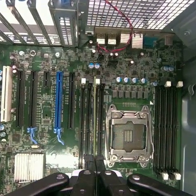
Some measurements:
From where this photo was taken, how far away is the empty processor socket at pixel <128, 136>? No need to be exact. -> 267 mm
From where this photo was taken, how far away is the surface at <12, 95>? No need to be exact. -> 249 mm
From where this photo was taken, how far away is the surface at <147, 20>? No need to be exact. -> 218 mm
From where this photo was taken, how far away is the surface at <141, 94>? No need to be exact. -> 273 mm
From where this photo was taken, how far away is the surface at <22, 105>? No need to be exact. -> 248 mm
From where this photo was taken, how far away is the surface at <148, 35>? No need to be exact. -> 257 mm
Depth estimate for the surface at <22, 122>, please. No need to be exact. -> 248 mm
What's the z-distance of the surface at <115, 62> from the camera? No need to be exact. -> 260 mm
